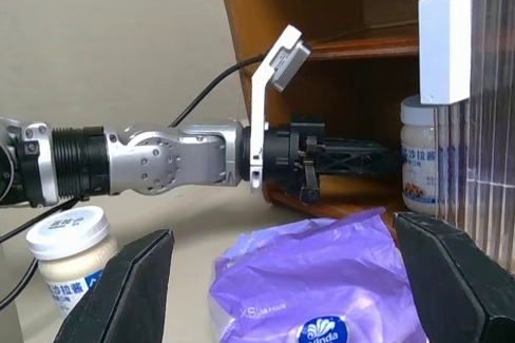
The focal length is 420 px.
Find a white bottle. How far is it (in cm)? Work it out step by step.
Position in the image: (73, 245)
Opposite edges: (40, 272), (115, 241)
Size in the image = √((115 − 40)² + (272 − 241)²) = 81 px
Actual size ≈ 5.3 cm
Depth = focal length × actual size / size in the image = 420 × 5.3 / 81 = 27.5 cm
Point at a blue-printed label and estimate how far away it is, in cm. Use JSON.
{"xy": [324, 335], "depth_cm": 20.2}
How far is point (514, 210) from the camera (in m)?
0.232
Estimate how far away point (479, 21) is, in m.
0.222
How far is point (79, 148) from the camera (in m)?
0.301
